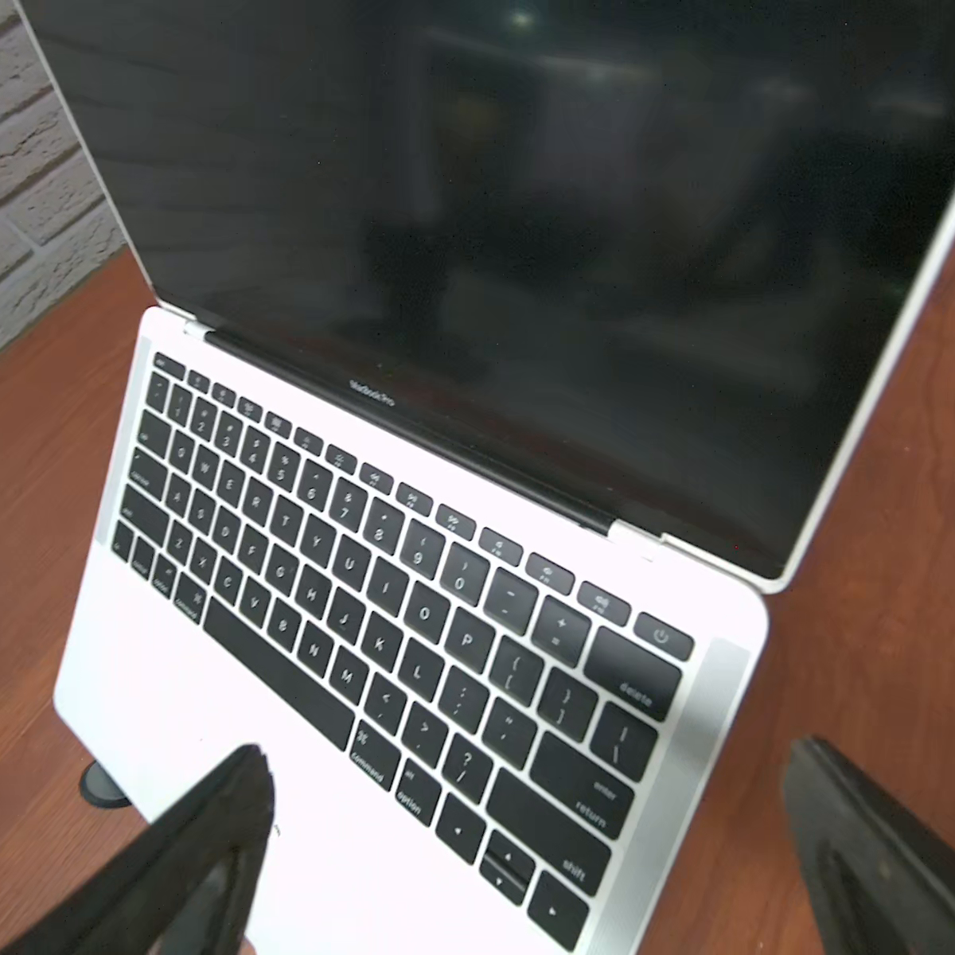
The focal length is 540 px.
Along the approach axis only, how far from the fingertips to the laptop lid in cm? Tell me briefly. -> Estimated 7.1 cm.
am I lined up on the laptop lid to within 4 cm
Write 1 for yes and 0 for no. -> 0
